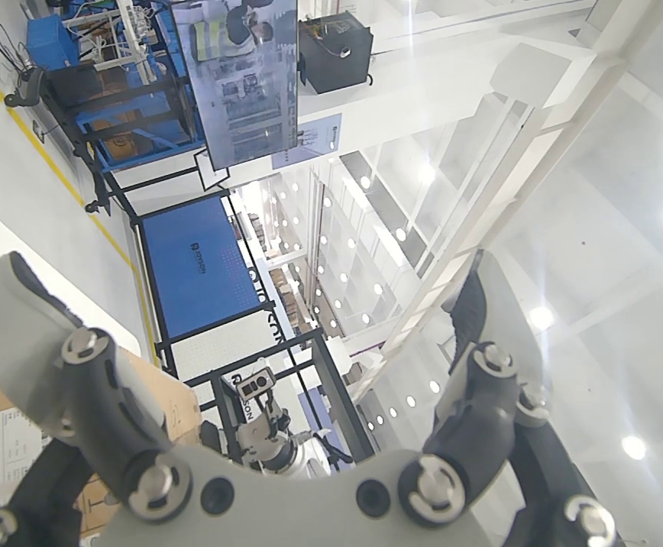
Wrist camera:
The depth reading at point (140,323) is 312 cm.
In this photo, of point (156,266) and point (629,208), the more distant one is point (629,208).
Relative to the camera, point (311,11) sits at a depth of 435 cm.
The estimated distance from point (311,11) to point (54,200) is 399 cm.
